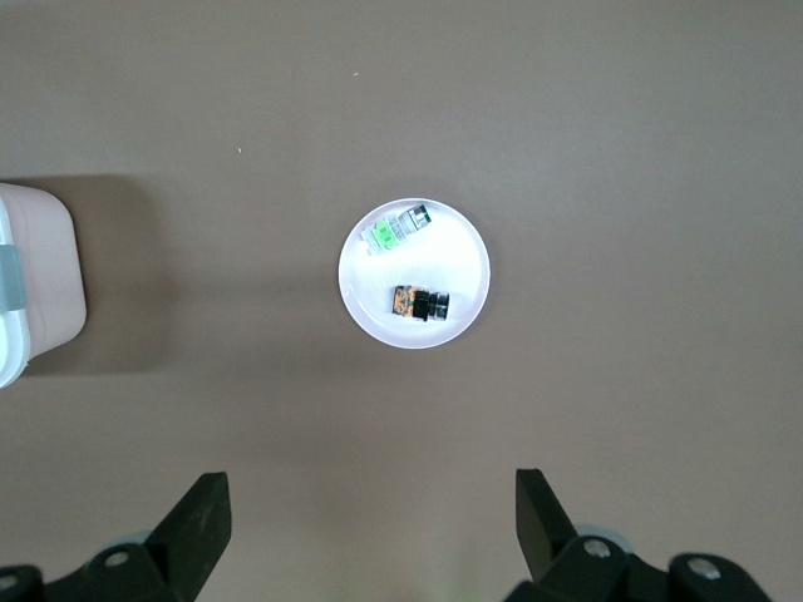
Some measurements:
<question>Moving forward 91 centimeters along where it's aimed, does the hand stay short of the orange switch?
a. Yes
b. No</question>
<answer>b. No</answer>
<question>Is the small green-and-silver component beyond where the jaws end up after a 80 centimeters advance along their pointing direction?
a. Yes
b. No</question>
<answer>b. No</answer>
<question>aligned with the small green-and-silver component within 4 centimeters?
a. No
b. Yes</question>
<answer>a. No</answer>
<question>Must the end effector translate rightward to align with the orange switch?
a. No
b. Yes</question>
<answer>b. Yes</answer>
